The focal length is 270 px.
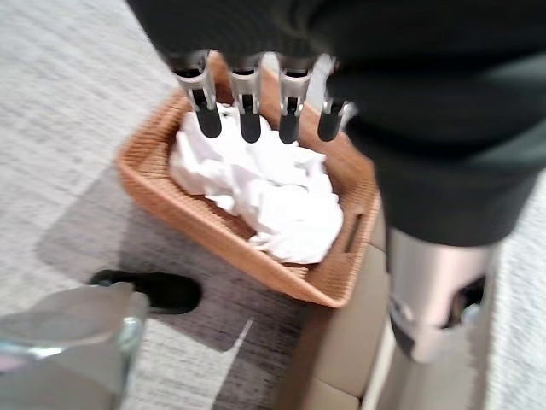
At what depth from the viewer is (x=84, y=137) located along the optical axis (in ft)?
1.754

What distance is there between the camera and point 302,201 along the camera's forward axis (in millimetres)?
463

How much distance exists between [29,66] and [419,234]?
766 mm

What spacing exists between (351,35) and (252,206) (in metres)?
0.395

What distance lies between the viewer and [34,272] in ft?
1.514

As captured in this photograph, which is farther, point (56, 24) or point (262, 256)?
point (56, 24)

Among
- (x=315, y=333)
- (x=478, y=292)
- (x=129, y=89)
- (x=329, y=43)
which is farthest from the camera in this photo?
(x=129, y=89)

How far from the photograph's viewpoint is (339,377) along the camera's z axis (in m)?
0.381

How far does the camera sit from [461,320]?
3.58 inches

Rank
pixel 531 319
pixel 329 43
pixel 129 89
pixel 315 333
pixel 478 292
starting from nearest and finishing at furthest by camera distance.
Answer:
pixel 329 43 < pixel 478 292 < pixel 531 319 < pixel 315 333 < pixel 129 89

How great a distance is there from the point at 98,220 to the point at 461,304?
0.592 metres

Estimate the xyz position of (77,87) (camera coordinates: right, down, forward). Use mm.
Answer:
(-417, -273, 549)

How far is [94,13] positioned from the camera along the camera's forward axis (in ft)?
1.951

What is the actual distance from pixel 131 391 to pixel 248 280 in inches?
11.36

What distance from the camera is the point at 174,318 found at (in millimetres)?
532

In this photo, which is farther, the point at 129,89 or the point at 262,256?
the point at 129,89

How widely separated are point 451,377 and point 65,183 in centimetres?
69.6

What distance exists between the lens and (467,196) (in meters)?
0.065

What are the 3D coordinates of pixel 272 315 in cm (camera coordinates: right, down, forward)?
(-1.6, 21.9, 60.8)

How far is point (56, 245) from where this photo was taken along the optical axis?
481mm

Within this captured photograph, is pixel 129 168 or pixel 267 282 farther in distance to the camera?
pixel 267 282

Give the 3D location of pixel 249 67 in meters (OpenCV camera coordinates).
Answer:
(-0.016, -0.079, 0.140)

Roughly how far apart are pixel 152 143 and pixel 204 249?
0.247m
